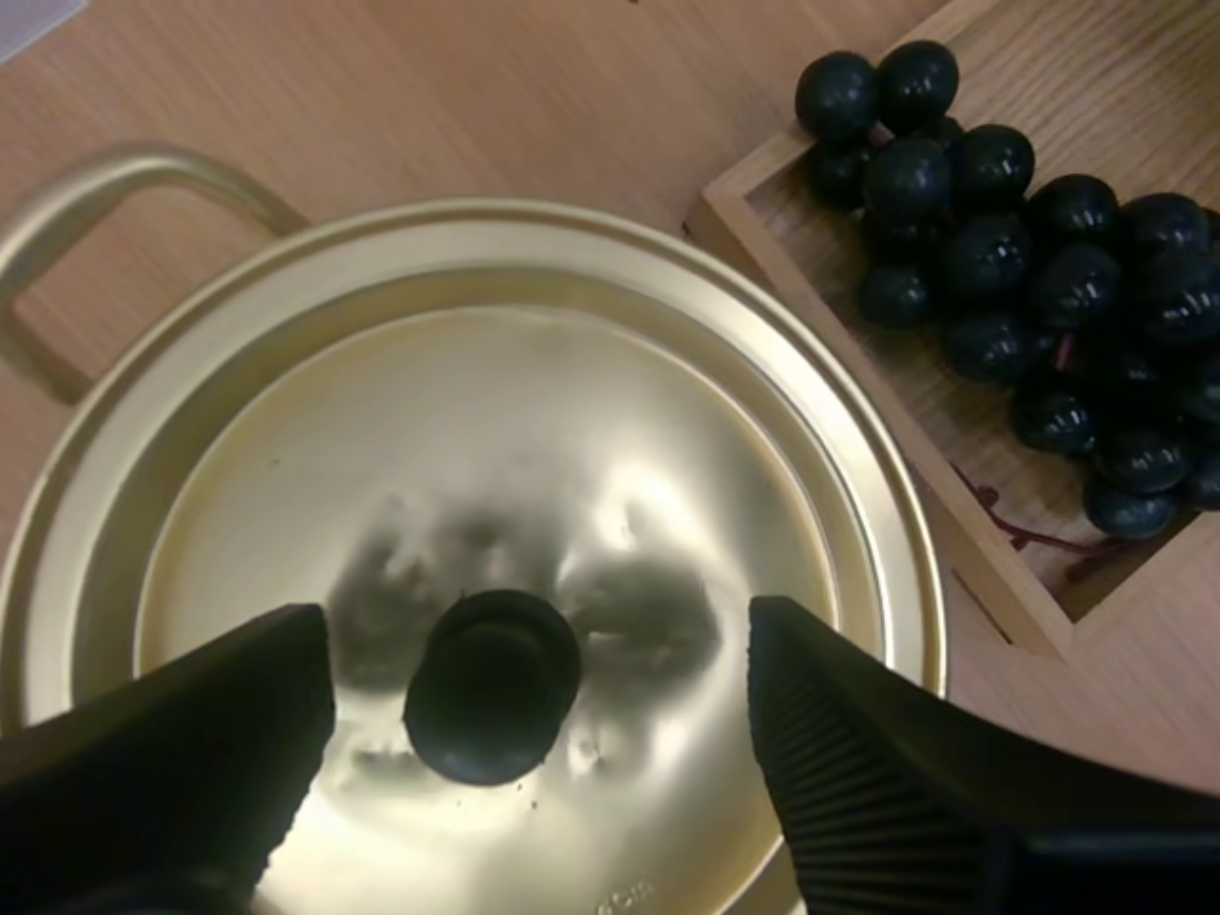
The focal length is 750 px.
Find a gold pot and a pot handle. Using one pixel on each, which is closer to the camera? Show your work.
Gold pot: at (586, 420), depth ~ 14.1 cm
Pot handle: at (73, 201), depth ~ 11.4 cm
Compare the depths: 11.4 < 14.1
Closer: pot handle
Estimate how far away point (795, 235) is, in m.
0.209
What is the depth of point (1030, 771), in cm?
6.2
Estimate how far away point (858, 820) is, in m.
0.078
